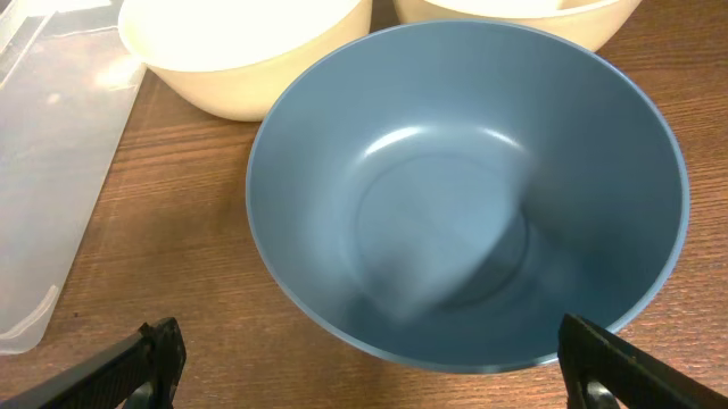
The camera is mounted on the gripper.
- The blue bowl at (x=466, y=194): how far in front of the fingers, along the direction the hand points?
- 12.5 cm
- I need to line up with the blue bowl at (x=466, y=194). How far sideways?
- 6.1 cm right
